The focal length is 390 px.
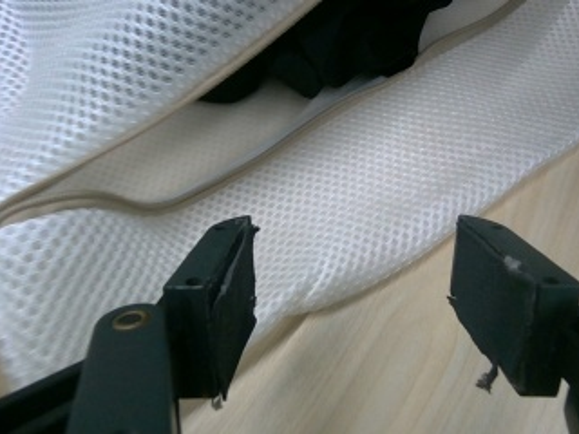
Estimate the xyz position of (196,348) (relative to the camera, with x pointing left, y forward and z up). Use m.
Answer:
(0.016, 0.071, -0.023)

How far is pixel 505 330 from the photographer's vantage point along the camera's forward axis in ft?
0.241

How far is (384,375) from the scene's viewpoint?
0.449 ft

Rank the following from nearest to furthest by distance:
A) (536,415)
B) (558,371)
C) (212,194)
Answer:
(558,371)
(536,415)
(212,194)

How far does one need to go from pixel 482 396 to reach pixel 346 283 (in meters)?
0.062

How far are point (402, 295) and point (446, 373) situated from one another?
3.1 centimetres

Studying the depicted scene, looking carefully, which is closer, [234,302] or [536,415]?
[234,302]

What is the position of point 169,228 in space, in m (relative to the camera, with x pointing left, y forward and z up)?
(0.051, 0.172, -0.005)

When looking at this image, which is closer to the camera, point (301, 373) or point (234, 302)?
point (234, 302)

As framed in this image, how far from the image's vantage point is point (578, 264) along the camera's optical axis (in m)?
0.147

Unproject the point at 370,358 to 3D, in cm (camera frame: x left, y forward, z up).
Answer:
(-2.9, 13.9, -5.1)

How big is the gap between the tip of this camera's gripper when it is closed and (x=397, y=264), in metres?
0.047

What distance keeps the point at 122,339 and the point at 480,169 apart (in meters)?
0.155

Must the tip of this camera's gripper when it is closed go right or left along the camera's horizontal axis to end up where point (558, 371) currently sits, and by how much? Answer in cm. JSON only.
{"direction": "right", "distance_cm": 2.9}

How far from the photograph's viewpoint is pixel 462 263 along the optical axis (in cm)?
9.2

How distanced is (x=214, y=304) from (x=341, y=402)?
85mm

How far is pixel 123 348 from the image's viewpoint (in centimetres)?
6.3

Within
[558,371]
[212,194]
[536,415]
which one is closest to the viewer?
[558,371]

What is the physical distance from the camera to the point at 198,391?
0.234ft

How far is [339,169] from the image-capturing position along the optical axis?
174 mm

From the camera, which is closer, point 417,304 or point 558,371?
point 558,371

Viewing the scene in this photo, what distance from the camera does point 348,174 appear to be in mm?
172

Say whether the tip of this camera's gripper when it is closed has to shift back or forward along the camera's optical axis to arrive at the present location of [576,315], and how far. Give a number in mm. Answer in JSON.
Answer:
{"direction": "back", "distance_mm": 48}

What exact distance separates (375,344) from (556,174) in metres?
0.111

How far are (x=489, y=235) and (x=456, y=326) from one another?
7.0cm

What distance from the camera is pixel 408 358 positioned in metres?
0.138

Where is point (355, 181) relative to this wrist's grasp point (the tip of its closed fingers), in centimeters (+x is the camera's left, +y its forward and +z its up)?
(-0.9, 5.8, 2.3)
